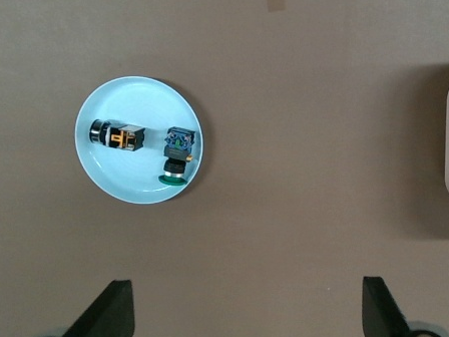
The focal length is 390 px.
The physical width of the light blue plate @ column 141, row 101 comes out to 18 cm.
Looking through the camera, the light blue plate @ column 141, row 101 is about 55 cm away.
